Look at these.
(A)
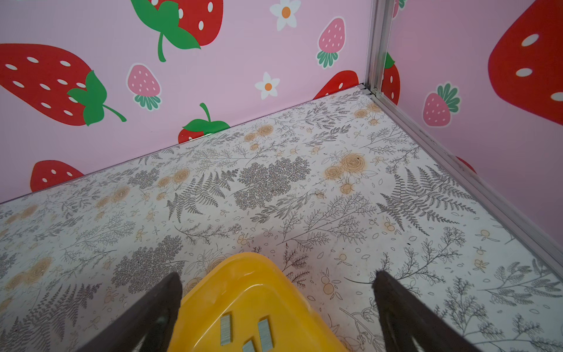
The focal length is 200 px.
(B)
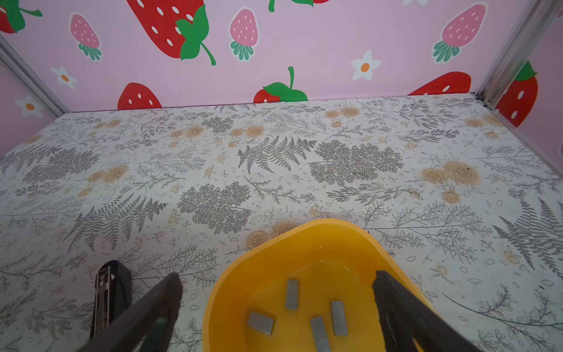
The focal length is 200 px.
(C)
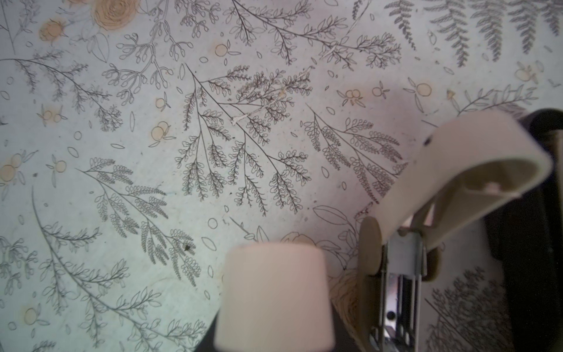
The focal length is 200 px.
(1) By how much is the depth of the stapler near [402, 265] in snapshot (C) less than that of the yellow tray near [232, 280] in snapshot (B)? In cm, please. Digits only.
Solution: 9.2
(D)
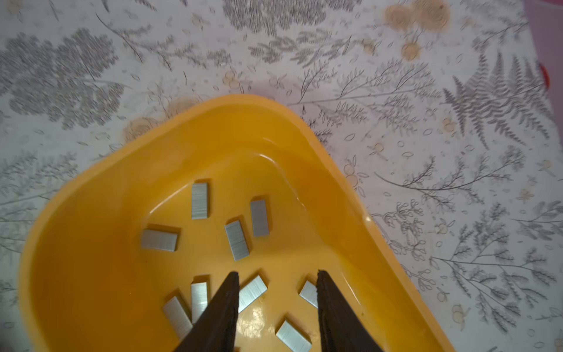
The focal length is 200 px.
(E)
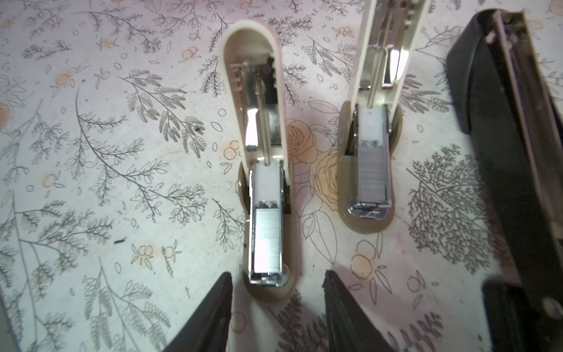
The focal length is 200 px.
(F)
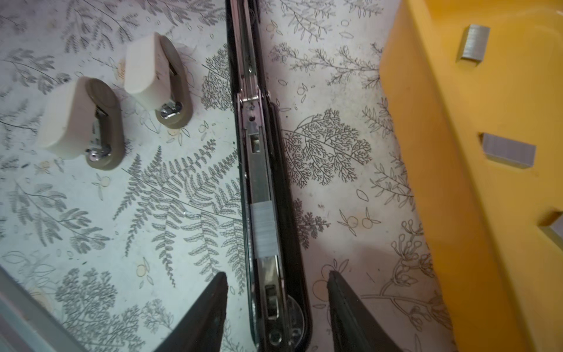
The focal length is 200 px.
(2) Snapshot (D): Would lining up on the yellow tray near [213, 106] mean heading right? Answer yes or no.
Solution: No
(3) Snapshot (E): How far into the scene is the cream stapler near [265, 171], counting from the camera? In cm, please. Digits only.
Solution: 9.9
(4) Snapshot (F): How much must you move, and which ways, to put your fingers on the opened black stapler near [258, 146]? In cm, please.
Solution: left by 1.0 / up by 4.7 / forward by 4.9
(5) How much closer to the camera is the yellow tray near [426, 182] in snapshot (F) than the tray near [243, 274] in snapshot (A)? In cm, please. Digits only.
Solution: 14.6
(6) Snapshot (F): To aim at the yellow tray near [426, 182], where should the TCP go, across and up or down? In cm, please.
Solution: right by 7.7 / up by 3.7
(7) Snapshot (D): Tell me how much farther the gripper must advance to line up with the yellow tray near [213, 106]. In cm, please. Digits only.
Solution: 5.4
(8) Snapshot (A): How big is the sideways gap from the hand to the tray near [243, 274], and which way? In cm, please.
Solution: left by 4.1
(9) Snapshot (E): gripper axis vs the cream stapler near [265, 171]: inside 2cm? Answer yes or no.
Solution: No
